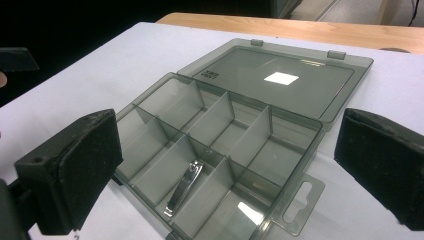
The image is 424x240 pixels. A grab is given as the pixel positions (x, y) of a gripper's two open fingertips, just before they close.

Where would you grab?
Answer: [[342, 71], [387, 83]]

